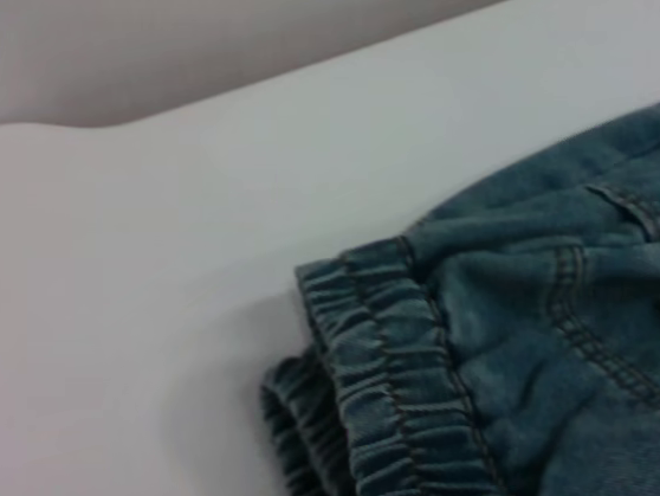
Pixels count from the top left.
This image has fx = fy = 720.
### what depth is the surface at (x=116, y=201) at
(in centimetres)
The camera is 31.2 centimetres from the surface at (x=116, y=201).

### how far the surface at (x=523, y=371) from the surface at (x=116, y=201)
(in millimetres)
About 181 millimetres, straight-line.

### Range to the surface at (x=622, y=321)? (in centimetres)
It's about 27.0 centimetres away.

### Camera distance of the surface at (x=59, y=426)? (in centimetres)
The depth is 25.4 centimetres.

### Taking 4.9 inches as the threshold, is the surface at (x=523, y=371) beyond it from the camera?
yes

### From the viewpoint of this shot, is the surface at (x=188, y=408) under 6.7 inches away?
no

